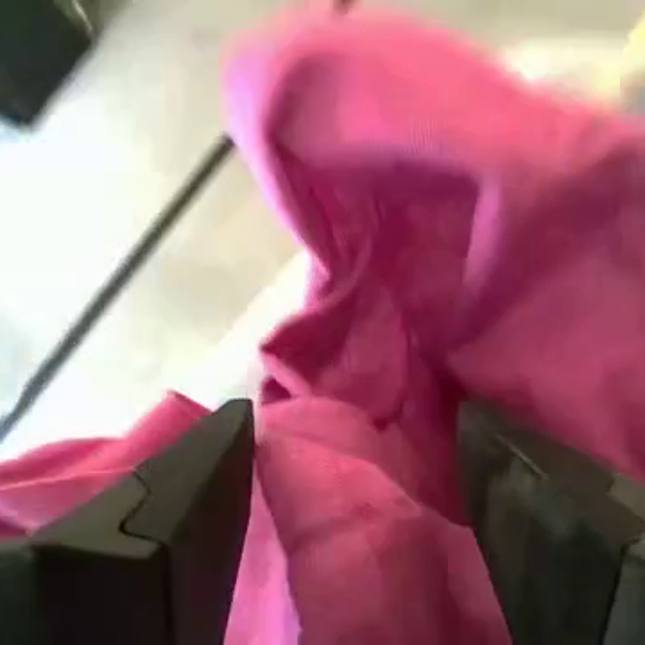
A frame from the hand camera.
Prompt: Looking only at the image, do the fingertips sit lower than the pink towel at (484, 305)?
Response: Yes.

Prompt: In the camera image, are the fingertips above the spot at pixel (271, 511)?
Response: Yes.

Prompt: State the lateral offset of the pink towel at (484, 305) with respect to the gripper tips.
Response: About 1.0 inches right, I think.

